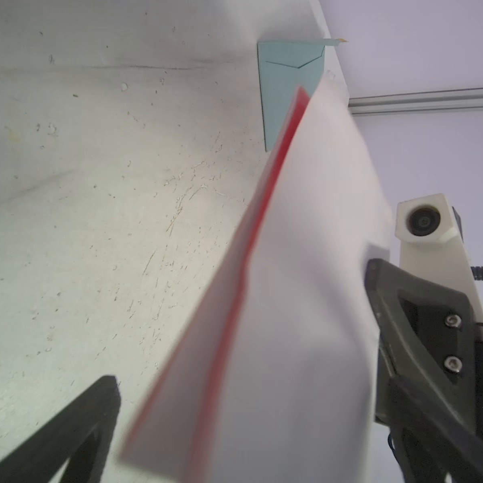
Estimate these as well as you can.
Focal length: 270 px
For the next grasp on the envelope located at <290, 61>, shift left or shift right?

right

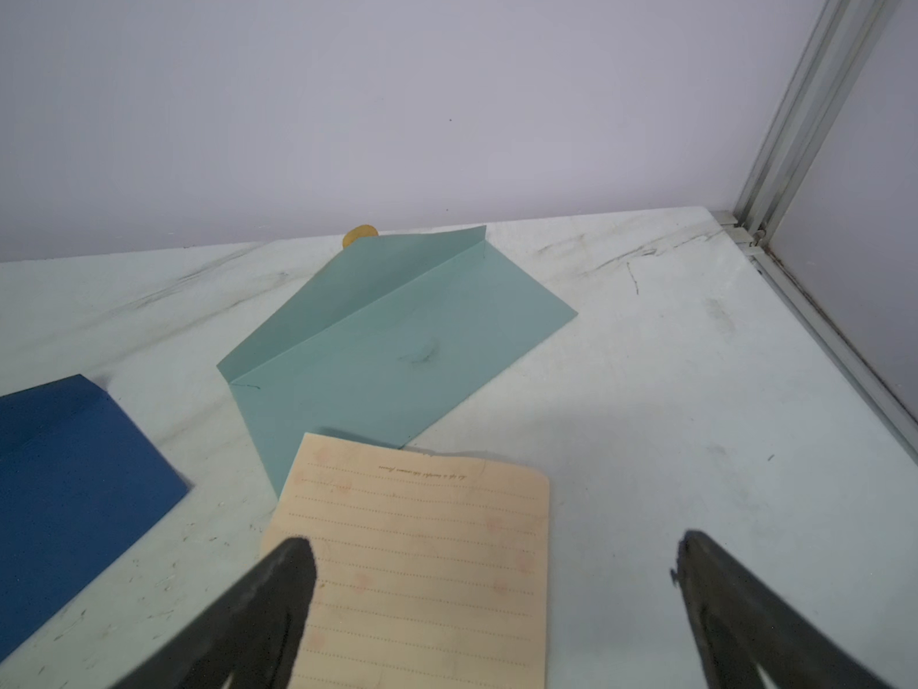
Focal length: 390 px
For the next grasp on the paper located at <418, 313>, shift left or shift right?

left

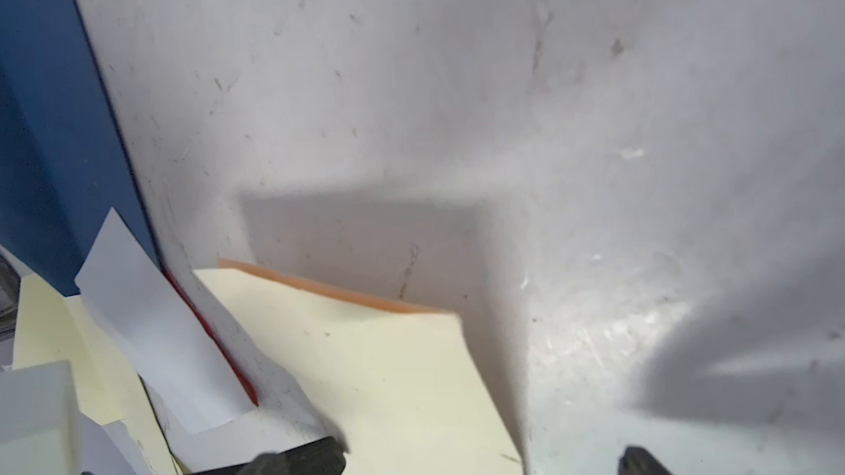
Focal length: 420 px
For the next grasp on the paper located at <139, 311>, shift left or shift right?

left

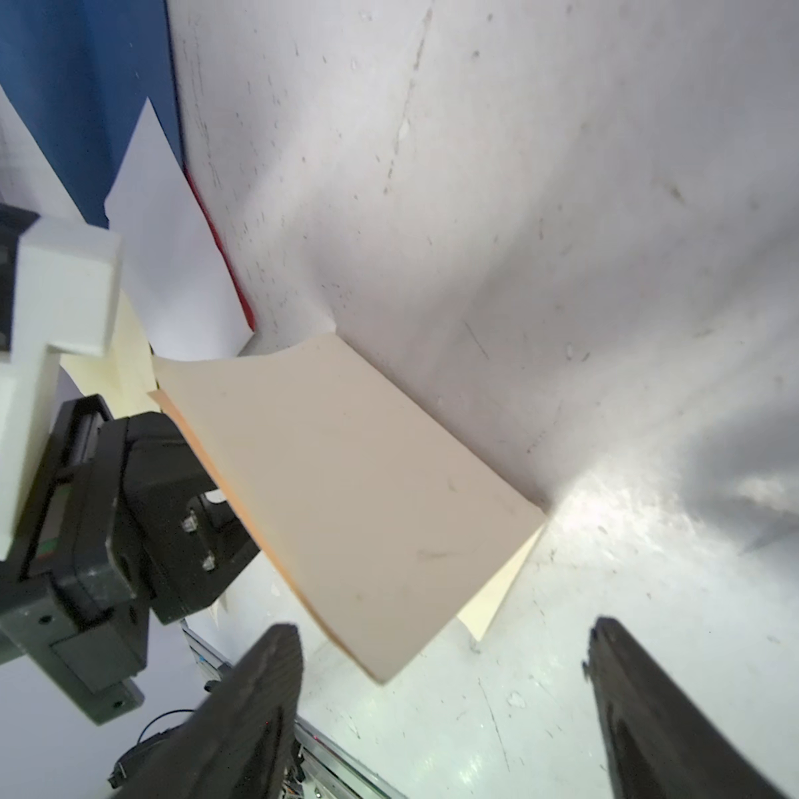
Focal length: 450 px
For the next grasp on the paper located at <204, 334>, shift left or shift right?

left

